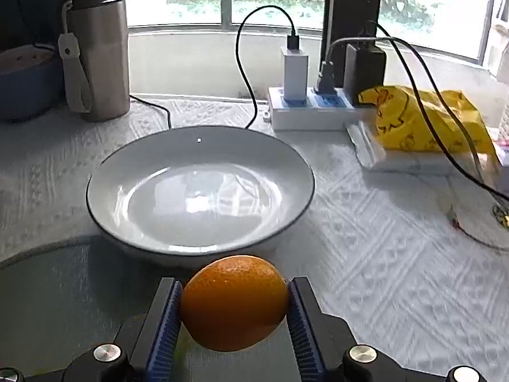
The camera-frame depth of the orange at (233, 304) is 106 mm.
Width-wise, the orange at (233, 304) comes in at 35 mm.
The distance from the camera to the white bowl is 295 mm.
